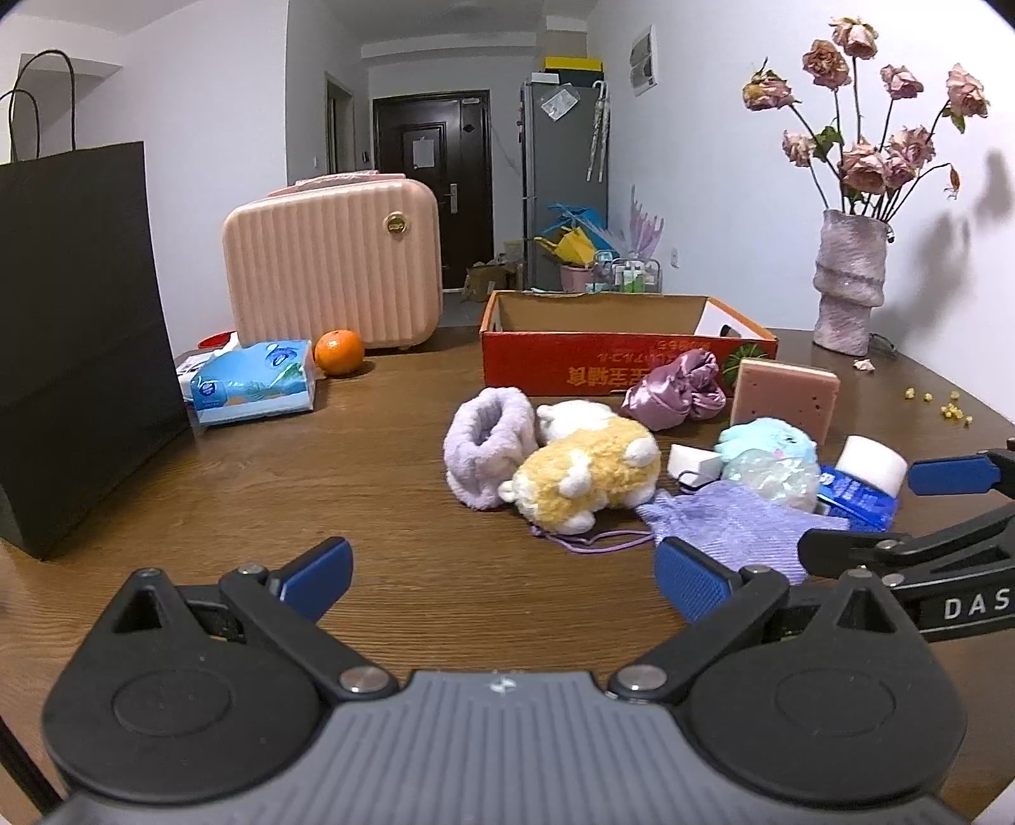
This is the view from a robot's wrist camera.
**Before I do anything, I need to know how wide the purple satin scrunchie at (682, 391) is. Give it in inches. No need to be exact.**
About 2 in.

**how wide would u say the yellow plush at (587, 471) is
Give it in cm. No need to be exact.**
About 5 cm.

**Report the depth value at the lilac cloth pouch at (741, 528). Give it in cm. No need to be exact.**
About 23 cm.

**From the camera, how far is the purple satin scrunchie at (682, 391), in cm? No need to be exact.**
About 42 cm.

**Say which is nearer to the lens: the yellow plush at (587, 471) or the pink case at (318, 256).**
The yellow plush.

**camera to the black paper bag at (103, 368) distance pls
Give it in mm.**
About 319 mm.

